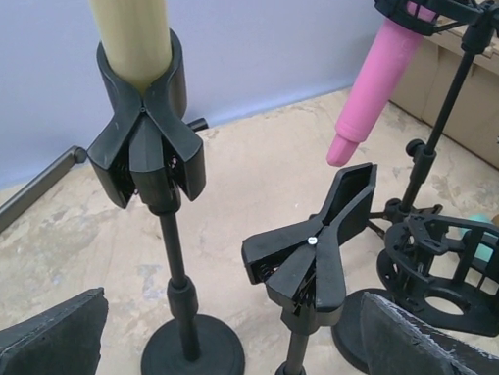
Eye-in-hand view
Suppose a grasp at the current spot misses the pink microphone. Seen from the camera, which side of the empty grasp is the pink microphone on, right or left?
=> Right
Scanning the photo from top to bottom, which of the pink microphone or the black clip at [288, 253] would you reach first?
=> The pink microphone
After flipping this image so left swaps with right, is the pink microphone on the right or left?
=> Left
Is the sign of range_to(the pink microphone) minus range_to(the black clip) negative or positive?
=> Positive
